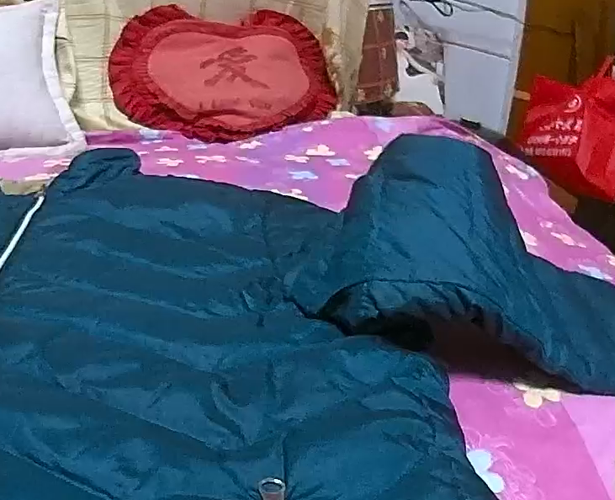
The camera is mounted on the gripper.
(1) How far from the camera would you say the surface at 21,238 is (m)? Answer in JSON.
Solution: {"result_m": 0.392}
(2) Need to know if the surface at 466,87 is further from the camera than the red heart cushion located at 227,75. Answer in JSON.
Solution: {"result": true}
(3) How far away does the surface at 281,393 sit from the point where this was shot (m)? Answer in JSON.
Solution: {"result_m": 0.245}
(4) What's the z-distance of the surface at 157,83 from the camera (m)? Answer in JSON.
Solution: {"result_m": 0.984}
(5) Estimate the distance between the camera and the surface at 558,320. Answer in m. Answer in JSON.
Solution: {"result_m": 0.355}
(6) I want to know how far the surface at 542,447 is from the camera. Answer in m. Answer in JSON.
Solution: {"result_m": 0.273}
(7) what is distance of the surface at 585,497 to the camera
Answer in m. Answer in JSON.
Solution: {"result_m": 0.240}
